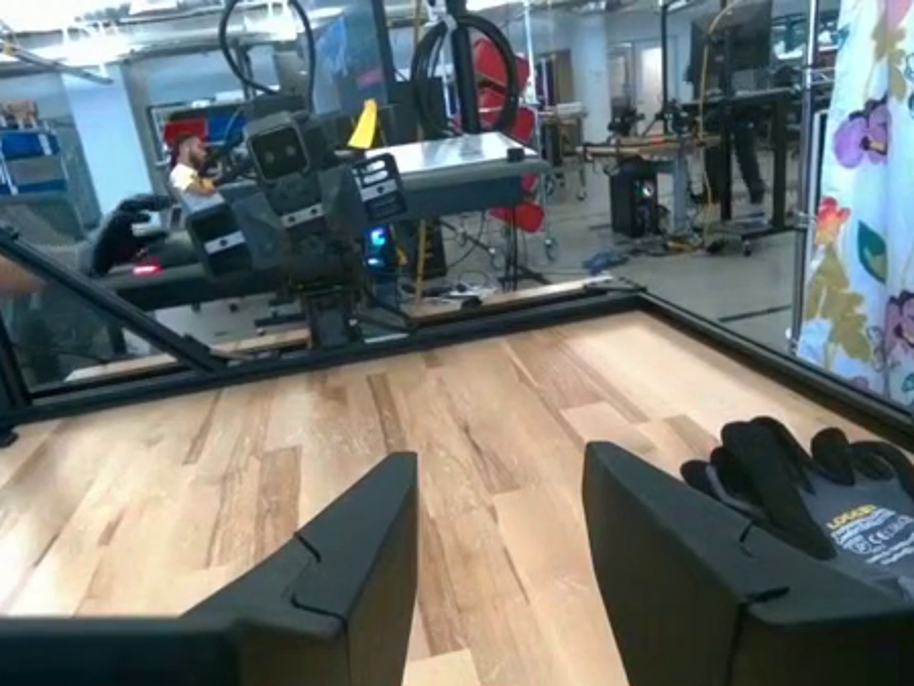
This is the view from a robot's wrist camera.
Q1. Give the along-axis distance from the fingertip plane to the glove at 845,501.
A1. 0.221 metres

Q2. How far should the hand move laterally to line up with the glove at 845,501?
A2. right: 0.216 metres

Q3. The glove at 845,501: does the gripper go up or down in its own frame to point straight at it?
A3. down

